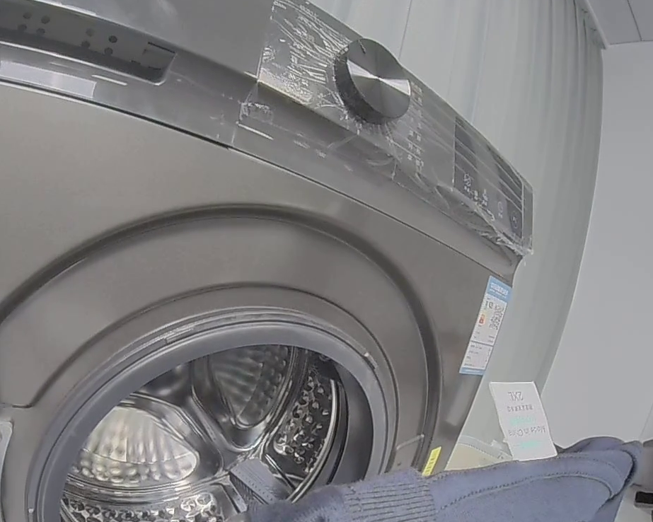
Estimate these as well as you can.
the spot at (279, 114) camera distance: 21.8 centimeters
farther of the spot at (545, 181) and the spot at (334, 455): the spot at (545, 181)
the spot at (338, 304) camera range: 28.5 centimeters
